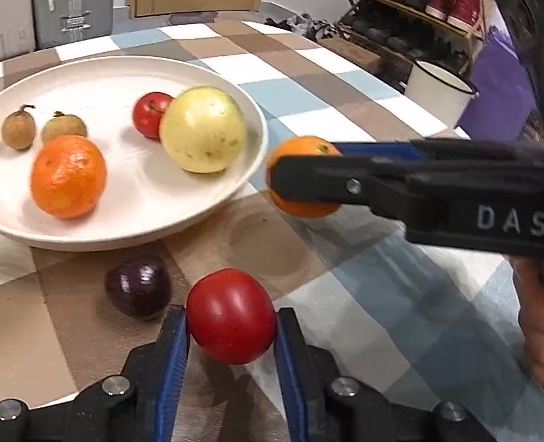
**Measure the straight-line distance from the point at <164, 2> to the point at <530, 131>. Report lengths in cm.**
202.7 centimeters

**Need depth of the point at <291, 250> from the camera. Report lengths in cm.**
18.9 centimeters

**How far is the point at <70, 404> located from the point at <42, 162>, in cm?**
12.6 centimeters

